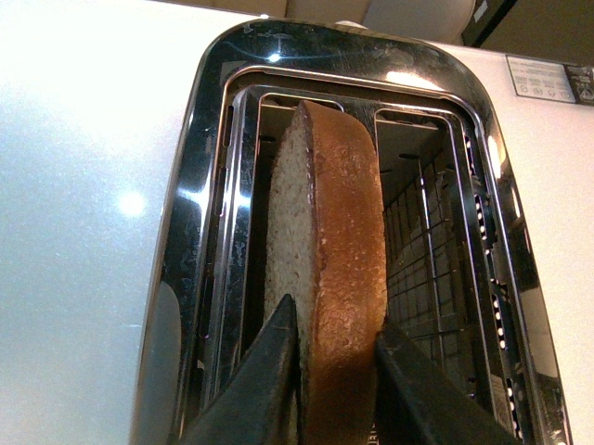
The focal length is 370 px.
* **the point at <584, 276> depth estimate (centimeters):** 39.4
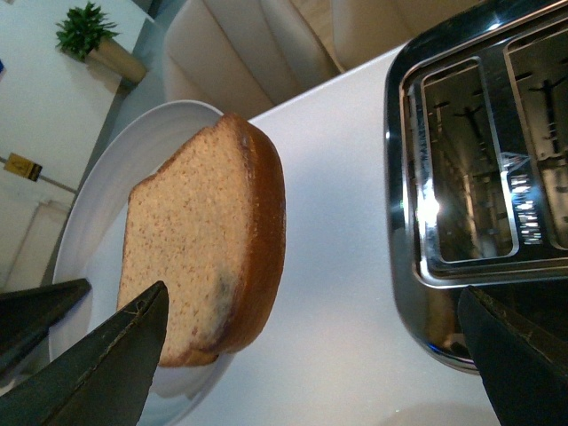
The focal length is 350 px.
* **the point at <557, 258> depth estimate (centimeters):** 16.2
